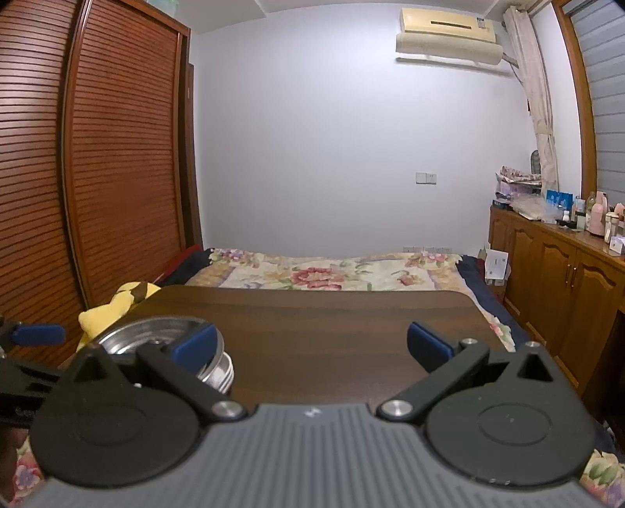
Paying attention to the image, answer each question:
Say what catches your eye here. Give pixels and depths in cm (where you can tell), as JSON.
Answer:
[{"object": "floral cover", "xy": [332, 270], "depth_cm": 148.4}, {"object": "wooden cabinet", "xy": [566, 274]}, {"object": "stacked bowls", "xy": [156, 330], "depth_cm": 33.0}, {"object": "louvred wardrobe", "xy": [117, 156], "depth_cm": 92.1}]

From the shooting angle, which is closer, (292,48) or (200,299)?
(200,299)

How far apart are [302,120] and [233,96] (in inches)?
26.46

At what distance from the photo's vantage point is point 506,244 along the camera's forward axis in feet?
5.99

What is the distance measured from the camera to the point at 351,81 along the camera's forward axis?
2.00 metres

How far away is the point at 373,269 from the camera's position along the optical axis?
1456mm

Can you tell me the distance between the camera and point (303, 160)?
225.3 cm

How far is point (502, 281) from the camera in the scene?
1.78 m

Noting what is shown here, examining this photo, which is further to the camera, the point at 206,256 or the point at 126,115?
the point at 206,256

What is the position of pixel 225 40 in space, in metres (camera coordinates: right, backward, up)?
(-0.824, -2.022, 1.991)

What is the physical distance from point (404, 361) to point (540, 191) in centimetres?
216.9

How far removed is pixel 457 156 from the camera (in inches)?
80.12

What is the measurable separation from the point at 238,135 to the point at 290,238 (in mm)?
1014

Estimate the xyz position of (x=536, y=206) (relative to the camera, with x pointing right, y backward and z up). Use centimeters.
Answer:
(150.8, -151.8, 33.8)

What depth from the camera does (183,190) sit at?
4.634 ft

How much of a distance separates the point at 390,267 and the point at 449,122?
1425 mm

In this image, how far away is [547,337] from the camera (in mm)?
1182

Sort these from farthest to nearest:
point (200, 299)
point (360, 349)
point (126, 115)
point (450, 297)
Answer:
1. point (126, 115)
2. point (200, 299)
3. point (450, 297)
4. point (360, 349)
